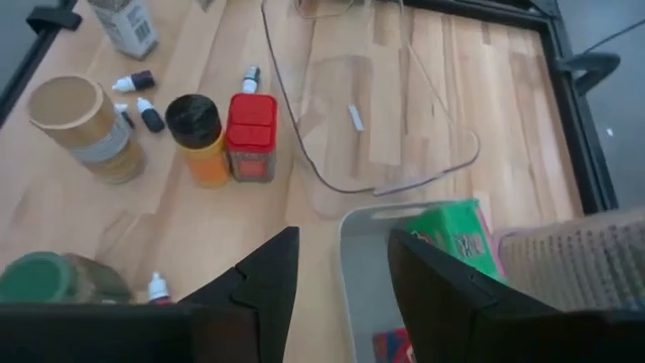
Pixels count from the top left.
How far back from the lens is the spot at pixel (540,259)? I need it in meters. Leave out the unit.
0.325
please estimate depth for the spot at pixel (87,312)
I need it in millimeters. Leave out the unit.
34
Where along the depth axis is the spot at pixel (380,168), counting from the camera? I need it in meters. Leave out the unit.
0.412
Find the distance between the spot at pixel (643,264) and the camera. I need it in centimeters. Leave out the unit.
24.1
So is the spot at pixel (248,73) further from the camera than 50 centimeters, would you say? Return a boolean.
false
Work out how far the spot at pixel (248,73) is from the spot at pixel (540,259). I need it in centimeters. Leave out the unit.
39.6
